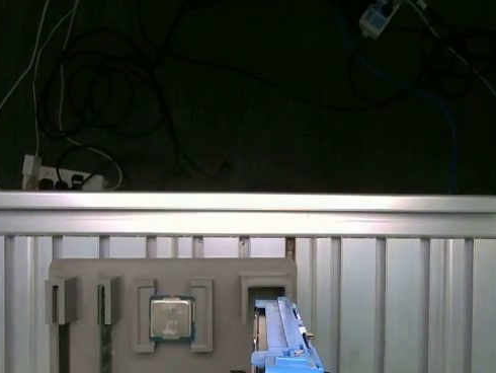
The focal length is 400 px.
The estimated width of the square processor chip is 3.6 cm.
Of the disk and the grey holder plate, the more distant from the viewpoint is the grey holder plate.
